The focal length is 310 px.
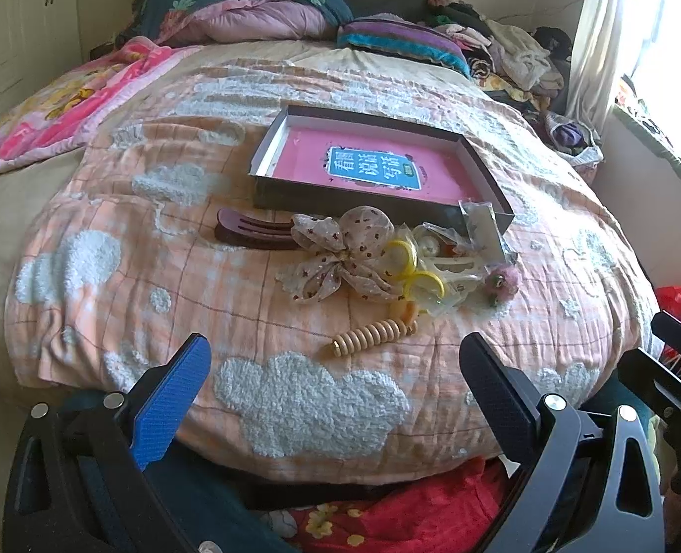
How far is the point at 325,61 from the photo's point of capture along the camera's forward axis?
812 millimetres

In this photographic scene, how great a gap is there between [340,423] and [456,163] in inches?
16.45

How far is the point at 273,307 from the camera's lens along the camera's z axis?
0.819ft

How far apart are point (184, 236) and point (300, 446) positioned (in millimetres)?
219

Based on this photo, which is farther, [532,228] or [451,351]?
[532,228]

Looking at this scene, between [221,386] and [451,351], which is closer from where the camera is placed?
[221,386]

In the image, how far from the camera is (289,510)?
0.815 feet

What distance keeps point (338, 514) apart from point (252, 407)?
0.159m

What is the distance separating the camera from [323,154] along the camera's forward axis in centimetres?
39.7

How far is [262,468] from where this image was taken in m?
0.216

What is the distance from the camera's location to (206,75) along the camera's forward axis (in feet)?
1.977

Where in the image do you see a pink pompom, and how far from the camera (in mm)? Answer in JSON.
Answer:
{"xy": [502, 280], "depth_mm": 270}

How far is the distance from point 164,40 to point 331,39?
770mm

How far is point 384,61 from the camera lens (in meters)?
0.945

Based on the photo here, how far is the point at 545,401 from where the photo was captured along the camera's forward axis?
0.066 metres

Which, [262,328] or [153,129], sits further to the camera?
[153,129]

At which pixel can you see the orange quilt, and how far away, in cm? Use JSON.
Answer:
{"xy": [146, 256], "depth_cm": 25.4}

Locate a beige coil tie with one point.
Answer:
(371,335)

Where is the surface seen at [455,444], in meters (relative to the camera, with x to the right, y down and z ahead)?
(0.105, 0.155, 0.234)

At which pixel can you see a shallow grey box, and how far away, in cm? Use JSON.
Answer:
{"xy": [285, 196], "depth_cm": 29.8}

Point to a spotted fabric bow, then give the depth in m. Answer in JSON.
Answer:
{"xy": [344, 256], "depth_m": 0.269}

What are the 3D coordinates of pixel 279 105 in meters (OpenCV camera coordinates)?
(-0.113, -0.314, 0.490)
